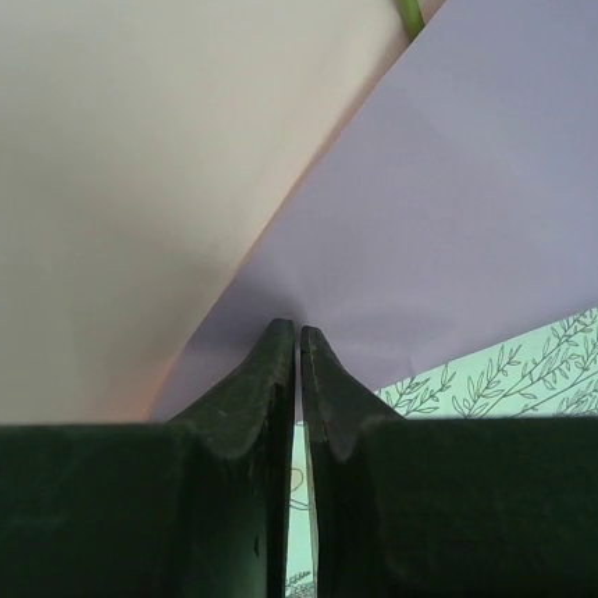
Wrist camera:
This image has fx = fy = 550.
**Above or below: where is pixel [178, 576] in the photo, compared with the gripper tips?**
below

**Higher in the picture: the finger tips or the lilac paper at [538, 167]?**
the lilac paper at [538, 167]

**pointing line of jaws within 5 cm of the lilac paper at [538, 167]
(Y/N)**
N

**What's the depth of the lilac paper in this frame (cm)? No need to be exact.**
18 cm

